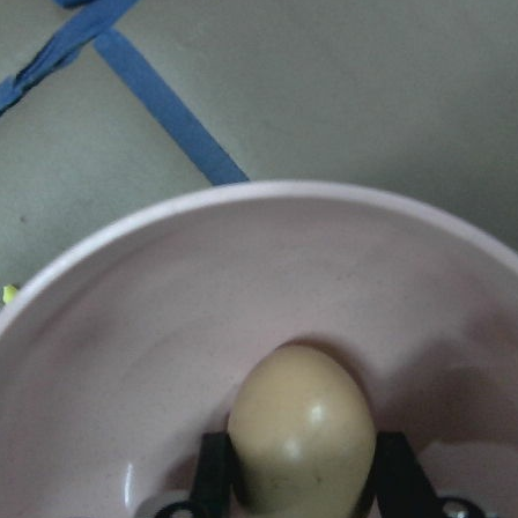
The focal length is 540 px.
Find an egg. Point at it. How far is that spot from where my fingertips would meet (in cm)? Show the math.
Where the fingertips would meet: pixel (301, 467), depth ≈ 16.0 cm
Egg: pixel (301, 429), depth ≈ 13.6 cm
Forward = object depth - fingertip depth = 13.6 - 16.0 = -2.4 cm
Right of the fingertips ≈ -0.2 cm
Down from the fingertips ≈ -1.8 cm
Total distance = √(forward² + right² + down²) = √((-2.4)² + (-0.2)² + (-1.8)²) = 3.0 cm
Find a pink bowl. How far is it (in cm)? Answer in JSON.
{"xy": [78, 408], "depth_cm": 15.0}
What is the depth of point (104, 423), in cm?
15.9
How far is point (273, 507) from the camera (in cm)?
13.5
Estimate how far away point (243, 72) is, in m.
0.169
